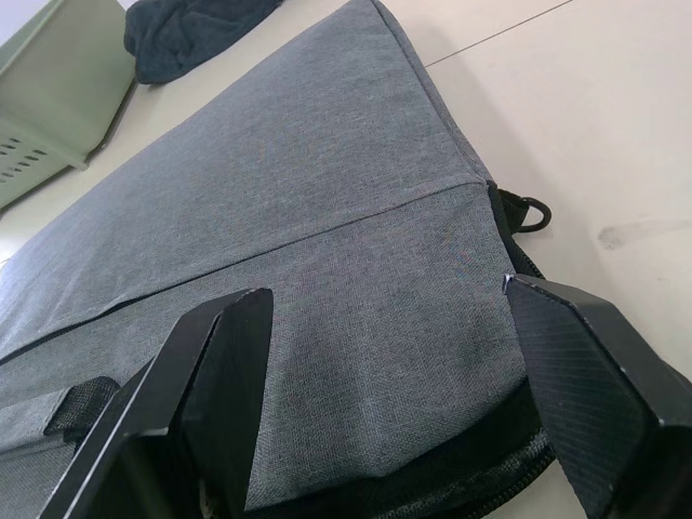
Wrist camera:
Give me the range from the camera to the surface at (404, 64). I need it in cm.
19

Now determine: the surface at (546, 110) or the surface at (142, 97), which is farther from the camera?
surface at (142, 97)

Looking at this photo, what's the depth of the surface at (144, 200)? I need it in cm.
22

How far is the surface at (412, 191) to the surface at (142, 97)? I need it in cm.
55

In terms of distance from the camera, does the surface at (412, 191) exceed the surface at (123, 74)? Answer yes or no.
no

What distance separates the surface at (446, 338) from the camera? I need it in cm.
11

